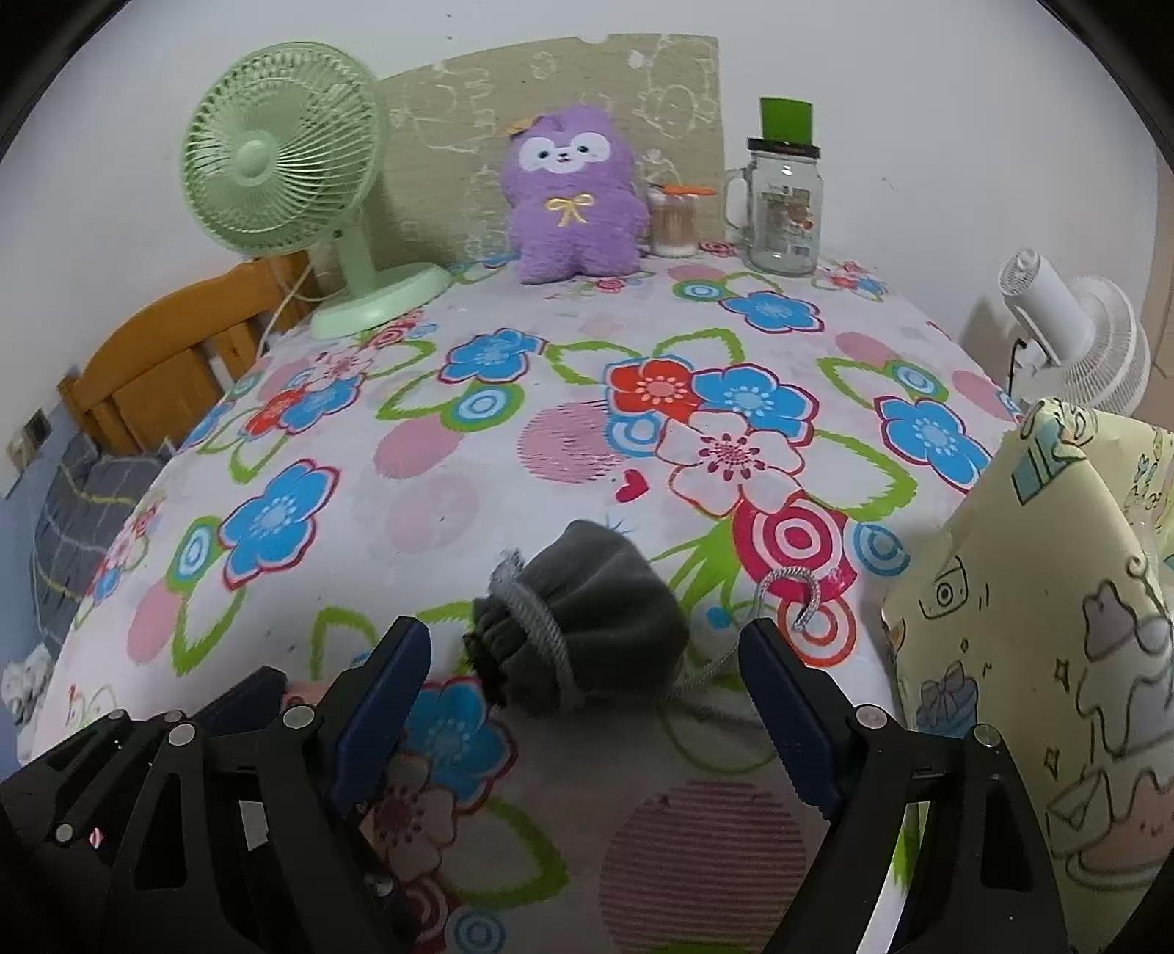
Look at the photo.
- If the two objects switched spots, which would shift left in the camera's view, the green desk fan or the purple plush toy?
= the purple plush toy
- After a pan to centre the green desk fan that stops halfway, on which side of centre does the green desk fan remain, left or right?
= left
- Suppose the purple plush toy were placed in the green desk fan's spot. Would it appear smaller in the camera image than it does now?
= no
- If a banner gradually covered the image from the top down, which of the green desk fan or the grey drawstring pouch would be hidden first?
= the green desk fan
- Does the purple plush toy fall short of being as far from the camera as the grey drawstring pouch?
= no
